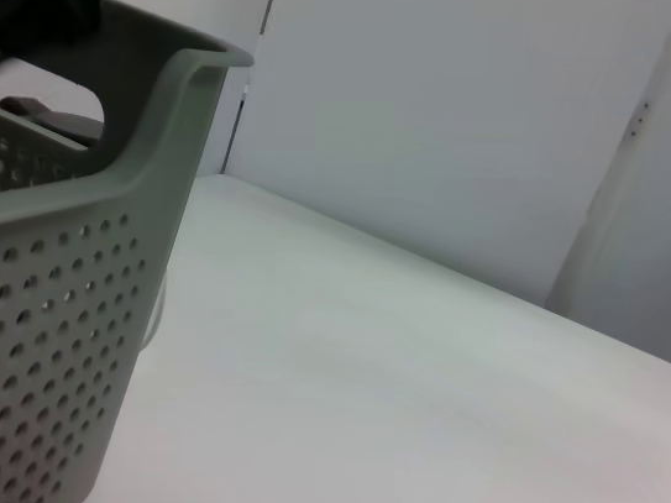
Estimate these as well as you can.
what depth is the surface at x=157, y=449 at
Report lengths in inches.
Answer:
About 13.9in
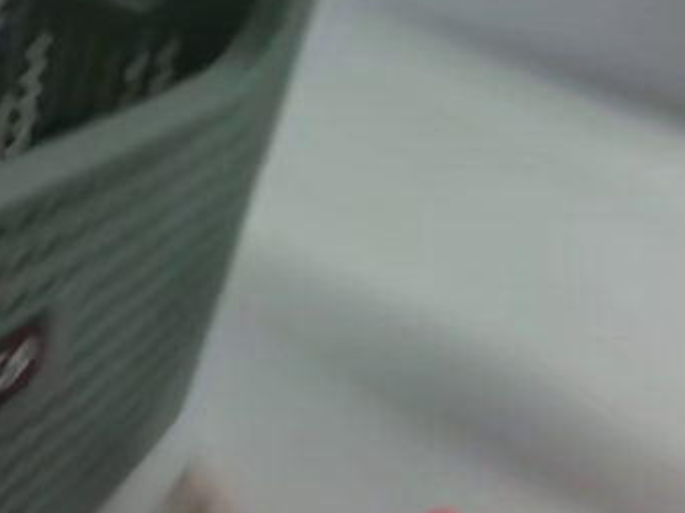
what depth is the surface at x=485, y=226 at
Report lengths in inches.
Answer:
About 25.1in
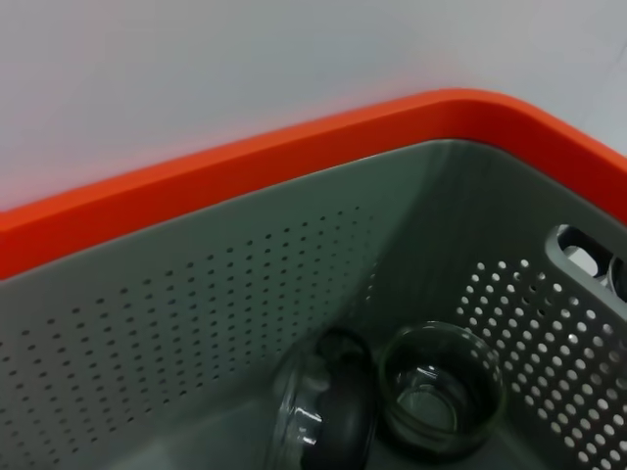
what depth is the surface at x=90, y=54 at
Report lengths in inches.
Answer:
About 7.8in
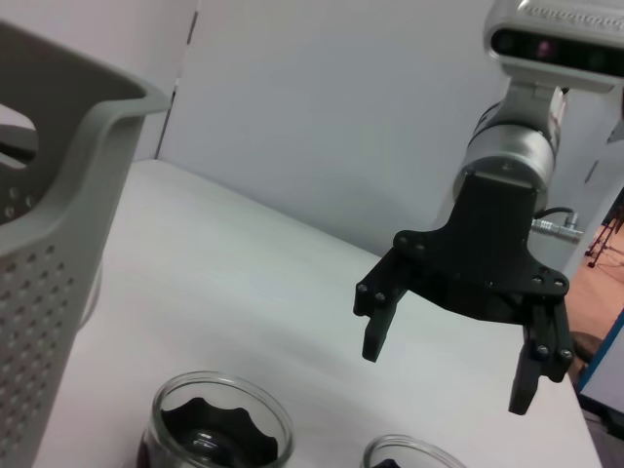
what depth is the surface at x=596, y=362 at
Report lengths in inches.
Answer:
About 83.4in
